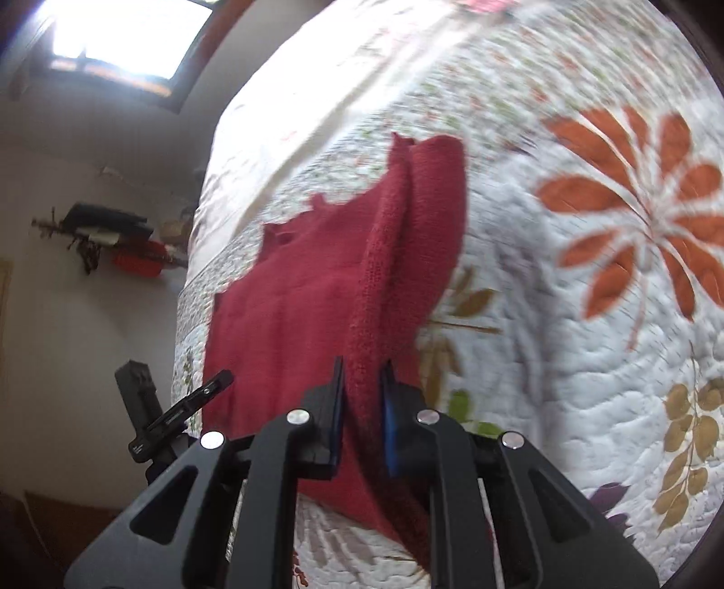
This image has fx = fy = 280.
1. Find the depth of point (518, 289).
15.7 centimetres
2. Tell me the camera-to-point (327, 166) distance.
34.8 centimetres
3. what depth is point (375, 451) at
10.2 centimetres
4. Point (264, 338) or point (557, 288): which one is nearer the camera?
Point (557, 288)
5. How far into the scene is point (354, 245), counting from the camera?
24.8 centimetres
